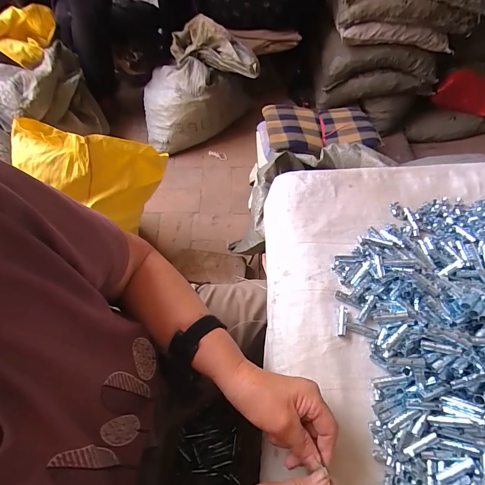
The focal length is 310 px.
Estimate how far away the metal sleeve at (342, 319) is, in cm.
42.8
